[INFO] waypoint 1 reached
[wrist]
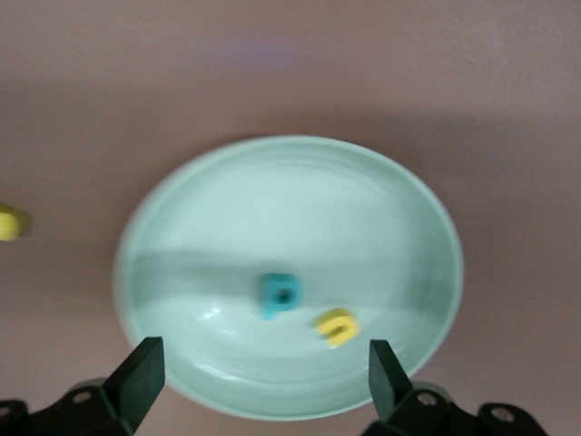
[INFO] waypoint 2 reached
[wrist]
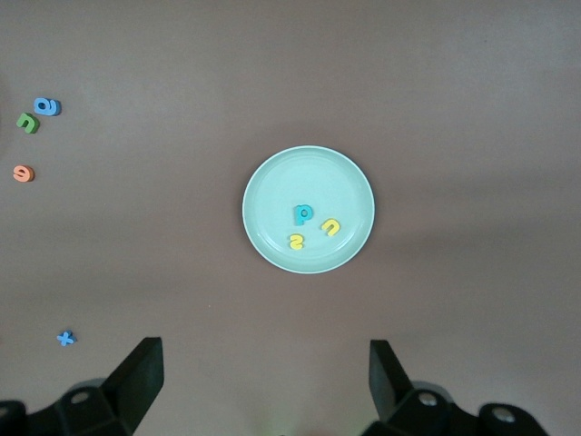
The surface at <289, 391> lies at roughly 25.4 inches from the camera.
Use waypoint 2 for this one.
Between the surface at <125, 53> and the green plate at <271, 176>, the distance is 10.8 inches.
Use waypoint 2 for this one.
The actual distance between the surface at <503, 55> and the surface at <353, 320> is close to 18.1 inches.
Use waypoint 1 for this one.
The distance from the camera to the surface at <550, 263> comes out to 9.3 inches.
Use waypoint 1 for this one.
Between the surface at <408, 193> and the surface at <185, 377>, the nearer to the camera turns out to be the surface at <408, 193>.
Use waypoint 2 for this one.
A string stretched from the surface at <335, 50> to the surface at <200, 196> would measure 11.6 inches.
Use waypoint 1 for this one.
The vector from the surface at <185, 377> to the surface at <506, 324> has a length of 9.1 inches.
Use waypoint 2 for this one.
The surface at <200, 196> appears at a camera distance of 21.8 inches.
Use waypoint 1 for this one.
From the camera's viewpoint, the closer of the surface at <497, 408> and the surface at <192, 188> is the surface at <497, 408>.
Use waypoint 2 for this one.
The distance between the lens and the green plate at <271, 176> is 21.0 inches.
